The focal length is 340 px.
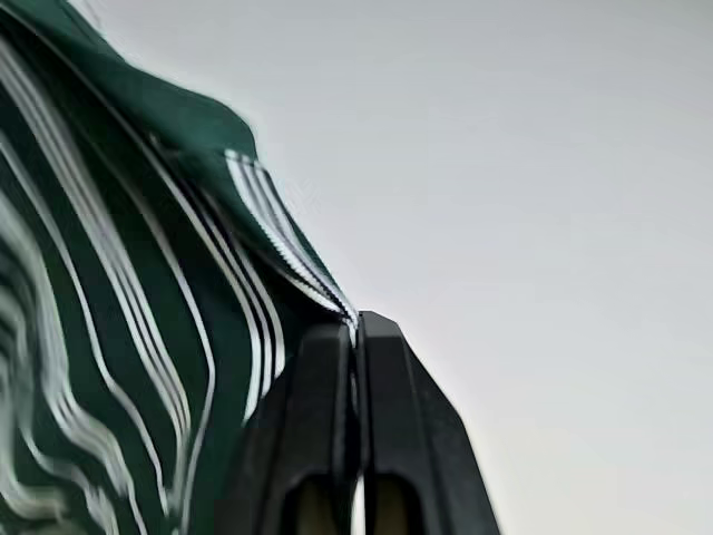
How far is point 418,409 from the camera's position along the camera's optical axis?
0.062 meters

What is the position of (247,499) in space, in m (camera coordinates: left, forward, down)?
(0.017, 0.052, 0.032)

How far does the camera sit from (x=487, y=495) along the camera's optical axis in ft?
0.180

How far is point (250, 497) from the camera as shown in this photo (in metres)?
0.052

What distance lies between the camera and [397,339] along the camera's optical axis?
76 mm

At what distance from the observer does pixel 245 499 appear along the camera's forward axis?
5.2 centimetres

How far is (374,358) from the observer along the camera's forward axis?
0.229 ft

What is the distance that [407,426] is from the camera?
0.059m

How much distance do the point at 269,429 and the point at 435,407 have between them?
0.099 feet

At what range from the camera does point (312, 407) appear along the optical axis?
61mm

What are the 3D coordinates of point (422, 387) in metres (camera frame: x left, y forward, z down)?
(-0.013, 0.066, 0.019)

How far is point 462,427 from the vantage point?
2.40 inches

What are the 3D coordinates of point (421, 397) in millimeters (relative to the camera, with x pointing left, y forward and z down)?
(-12, 64, 20)
